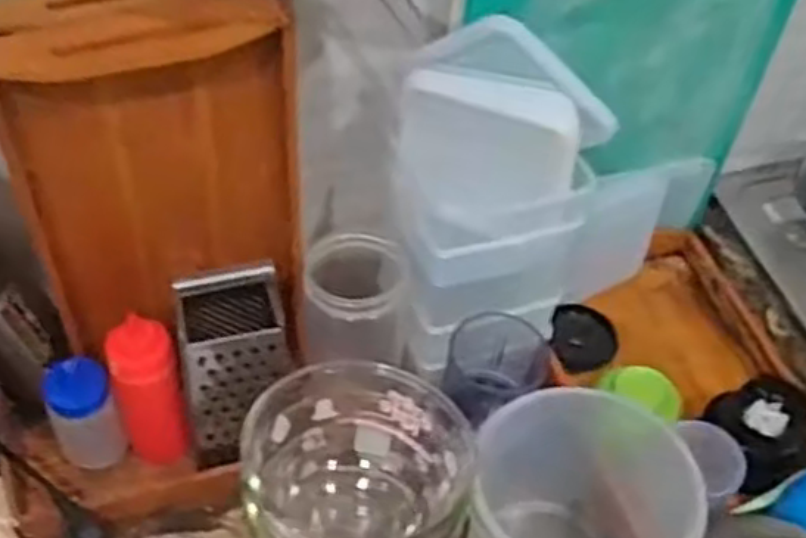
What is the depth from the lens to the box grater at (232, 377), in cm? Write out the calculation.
Edges: (205, 274), (236, 461)
Real size across the line of sight ≈ 16.5 cm
Size in pixels = √((236 − 205)² + (461 − 274)²) = 190 px
Focal length ≈ 930 px
Distance = focal length × real size / size in pixels = 930 × 16.5 / 190 = 80.8 cm
